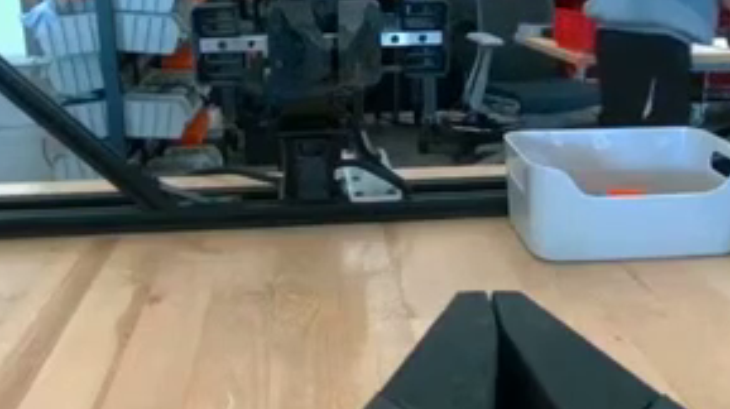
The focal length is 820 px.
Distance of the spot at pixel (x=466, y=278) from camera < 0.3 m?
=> No
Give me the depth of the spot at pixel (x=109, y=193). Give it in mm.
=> Roughly 789 mm
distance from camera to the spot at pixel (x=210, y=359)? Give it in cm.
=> Roughly 51.5 cm
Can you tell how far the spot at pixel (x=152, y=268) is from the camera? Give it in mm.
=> Roughly 664 mm
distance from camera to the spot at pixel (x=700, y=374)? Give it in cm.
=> Roughly 48.1 cm
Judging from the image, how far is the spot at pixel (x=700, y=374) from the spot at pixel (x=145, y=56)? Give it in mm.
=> Roughly 2581 mm
